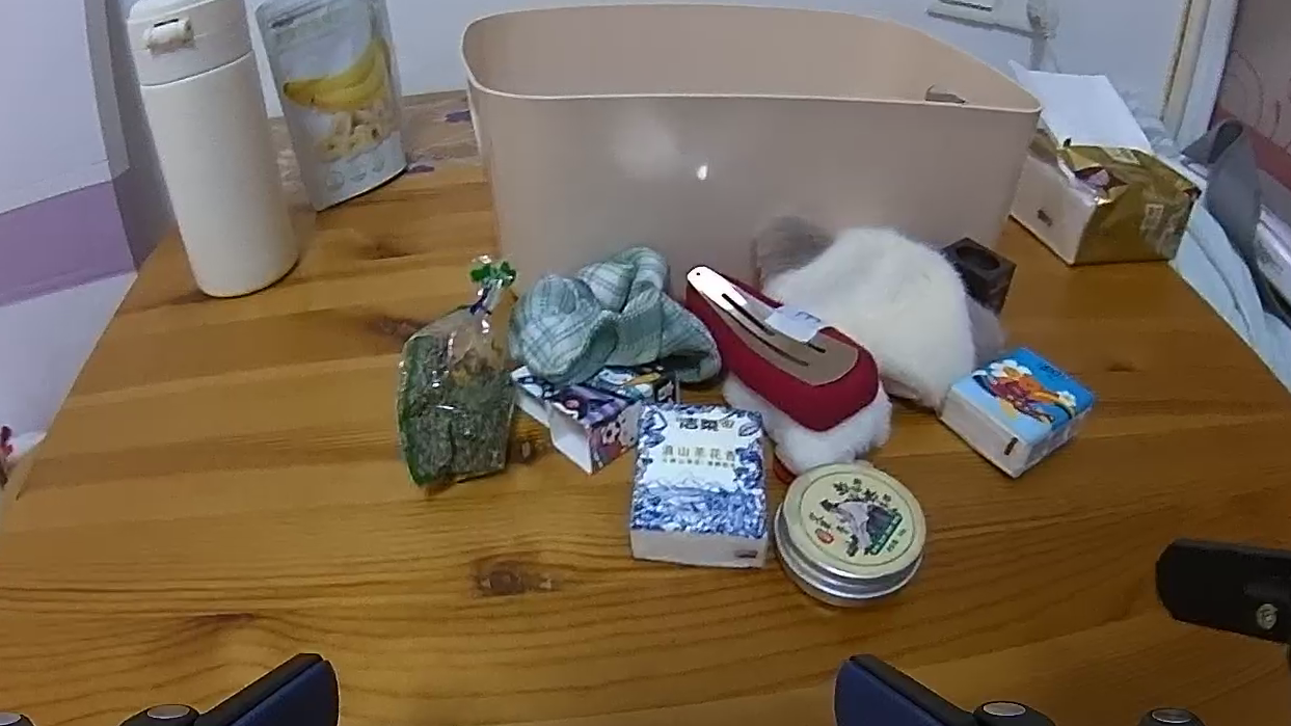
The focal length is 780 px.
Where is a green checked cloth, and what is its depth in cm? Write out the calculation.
Pixel: (616, 314)
Edge pixels: (511, 318), (692, 314)
Size in the image = √((692 - 511)² + (318 - 314)²) = 181 px
Real size ≈ 7.5 cm
Depth = focal length × real size / size in the image = 780 × 7.5 / 181 = 32.3 cm
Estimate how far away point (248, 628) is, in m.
0.254
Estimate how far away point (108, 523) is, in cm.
29.0
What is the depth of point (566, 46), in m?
0.438
